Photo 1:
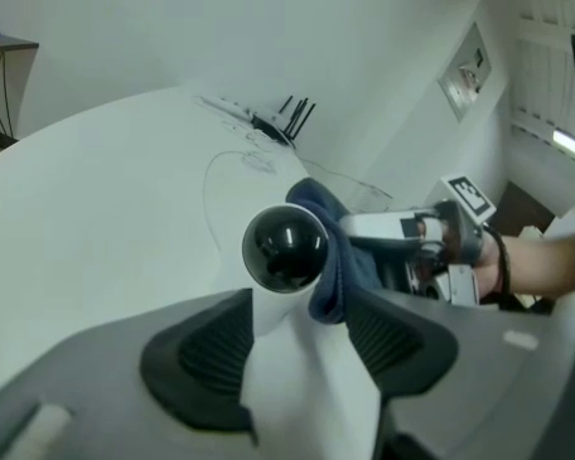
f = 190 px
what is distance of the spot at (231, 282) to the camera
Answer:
about 14.6 cm
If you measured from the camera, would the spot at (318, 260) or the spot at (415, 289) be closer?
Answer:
the spot at (318, 260)
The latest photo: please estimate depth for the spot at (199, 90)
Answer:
about 68.3 cm
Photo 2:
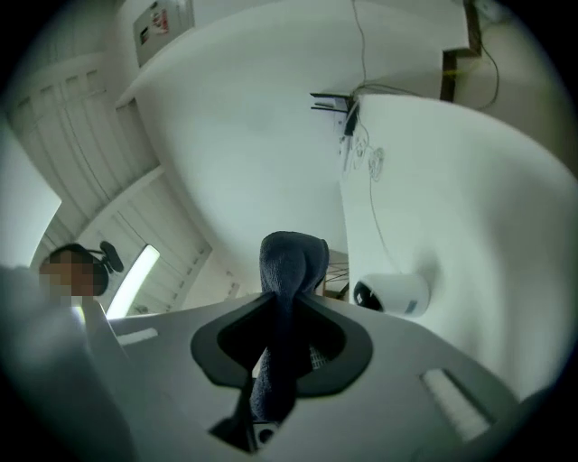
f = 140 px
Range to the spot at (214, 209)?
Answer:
about 148.1 cm
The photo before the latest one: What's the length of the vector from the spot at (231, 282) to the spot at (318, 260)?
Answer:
about 7.0 cm
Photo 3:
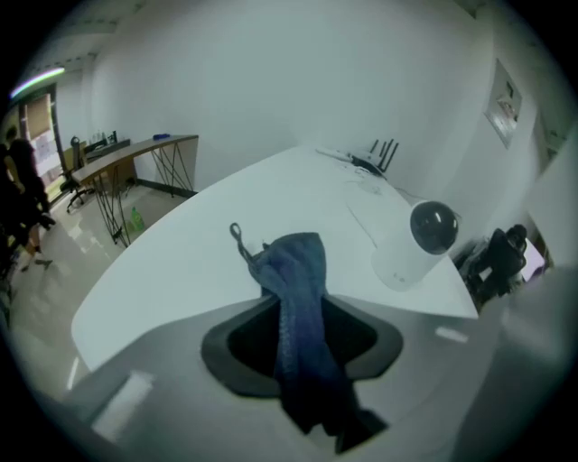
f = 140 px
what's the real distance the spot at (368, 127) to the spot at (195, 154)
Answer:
about 140.7 cm
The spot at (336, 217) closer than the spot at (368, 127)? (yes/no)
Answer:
yes
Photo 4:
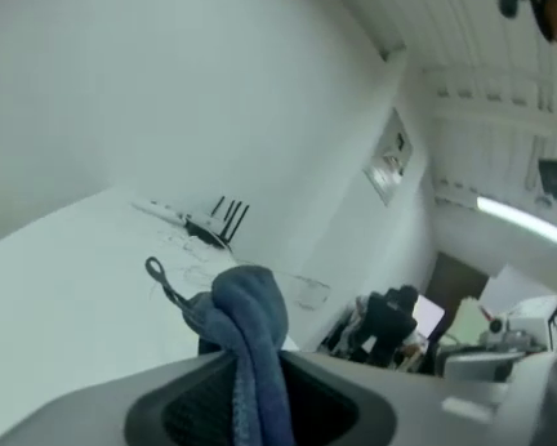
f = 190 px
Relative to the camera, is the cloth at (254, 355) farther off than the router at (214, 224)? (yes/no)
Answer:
no
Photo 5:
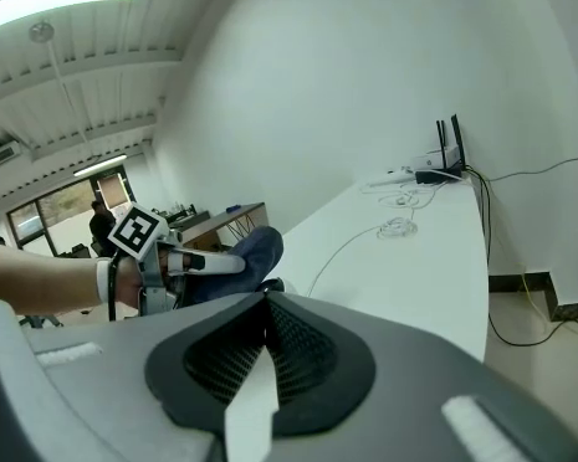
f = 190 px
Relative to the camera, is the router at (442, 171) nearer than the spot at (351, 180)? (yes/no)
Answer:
yes
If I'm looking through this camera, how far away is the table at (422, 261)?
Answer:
about 32.6 cm
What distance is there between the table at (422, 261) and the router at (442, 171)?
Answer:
about 43.7 cm
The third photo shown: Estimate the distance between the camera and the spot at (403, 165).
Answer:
about 78.0 cm
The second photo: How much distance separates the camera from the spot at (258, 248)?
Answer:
about 186.9 cm
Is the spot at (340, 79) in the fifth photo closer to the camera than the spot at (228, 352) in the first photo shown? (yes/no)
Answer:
no
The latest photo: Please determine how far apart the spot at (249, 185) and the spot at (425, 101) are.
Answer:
about 145.3 cm
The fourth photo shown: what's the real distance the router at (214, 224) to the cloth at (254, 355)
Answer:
about 72.4 cm
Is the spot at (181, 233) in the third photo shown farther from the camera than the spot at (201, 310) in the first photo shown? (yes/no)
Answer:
yes
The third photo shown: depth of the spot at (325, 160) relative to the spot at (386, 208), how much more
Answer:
about 27.5 cm
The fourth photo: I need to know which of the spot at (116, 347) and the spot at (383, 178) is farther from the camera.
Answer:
the spot at (383, 178)
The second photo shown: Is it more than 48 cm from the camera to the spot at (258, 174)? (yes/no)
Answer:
yes
